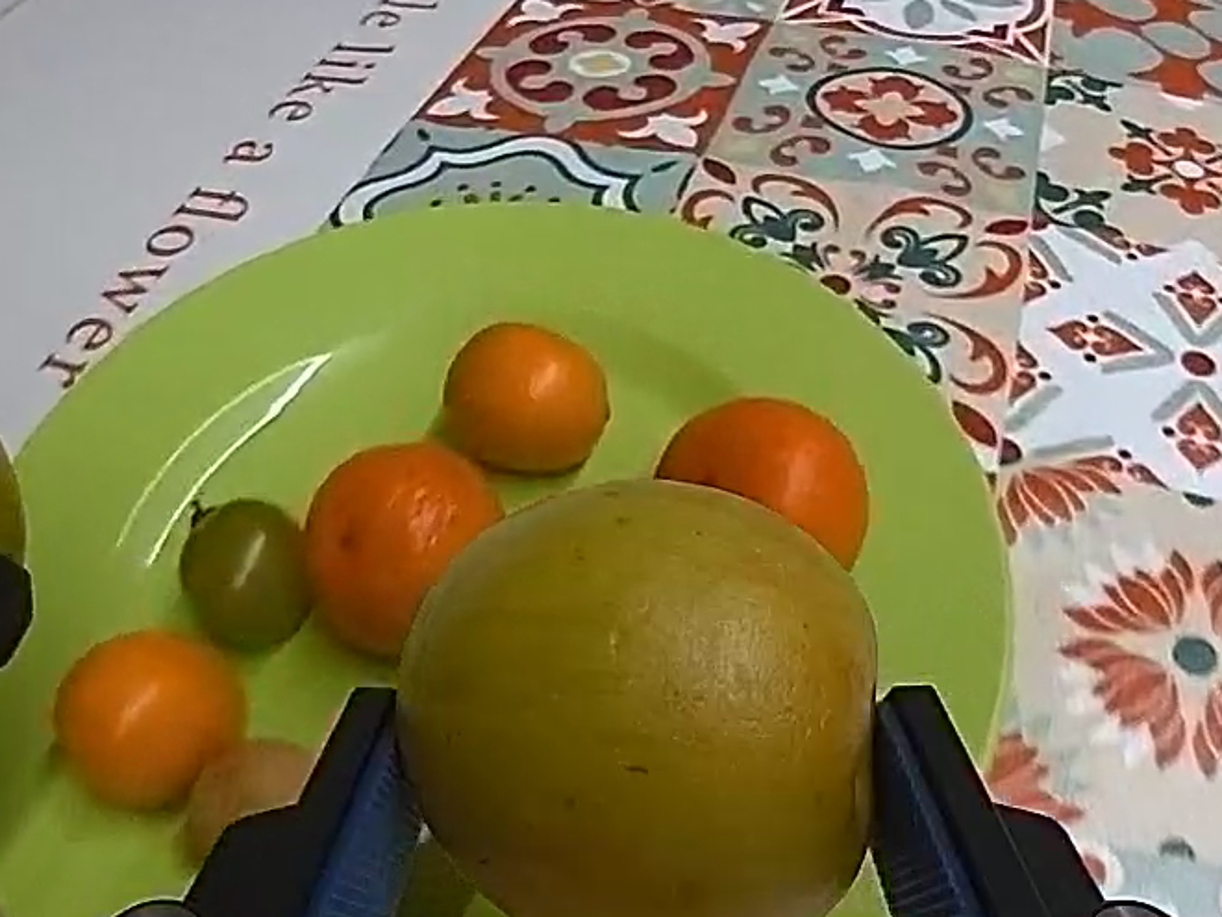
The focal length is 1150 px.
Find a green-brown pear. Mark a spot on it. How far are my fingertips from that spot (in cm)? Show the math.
Where the fingertips would meet: pixel (653, 722), depth: about 12.9 cm
Green-brown pear: pixel (641, 714), depth: about 9.3 cm
Ahead = object depth - fingertip depth = 9.3 - 12.9 = -3.6 cm
Right of the fingertips: about -0.1 cm
Down from the fingertips: about -1.1 cm
Total distance = sqrt(ahead^2 + right^2 + down^2) = sqrt((-3.6)^2 + (-0.1)^2 + (-1.1)^2) = 3.8 cm
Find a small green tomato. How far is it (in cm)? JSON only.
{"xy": [245, 567], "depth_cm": 21.5}
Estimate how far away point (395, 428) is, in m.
0.268
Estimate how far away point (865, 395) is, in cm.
24.9
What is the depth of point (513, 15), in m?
0.419
